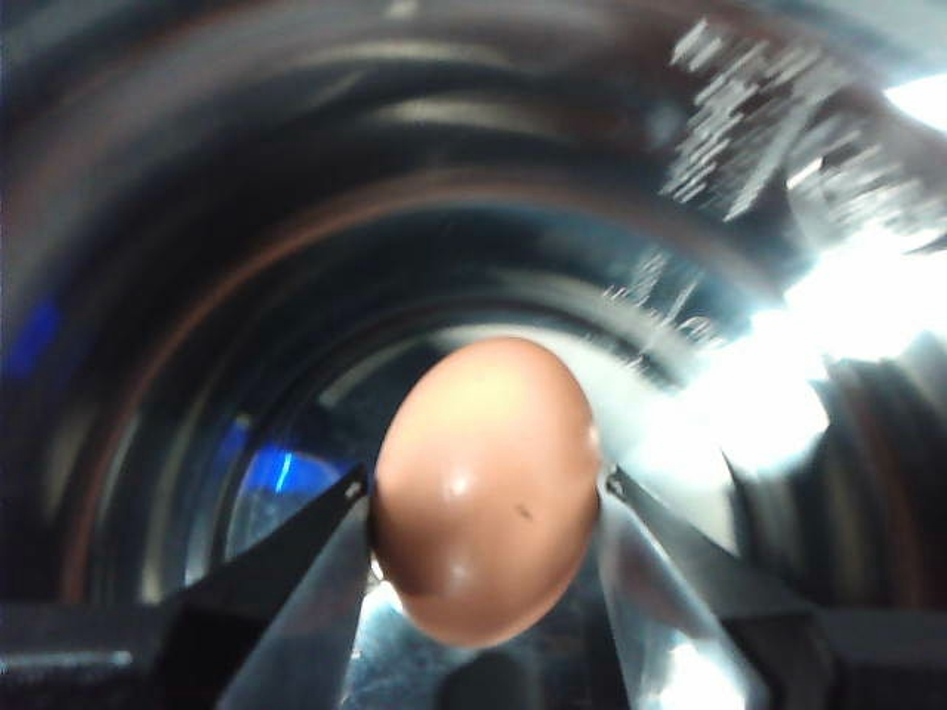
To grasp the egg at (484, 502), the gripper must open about 0.04 metres.
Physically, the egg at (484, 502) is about 0.06 metres in length.
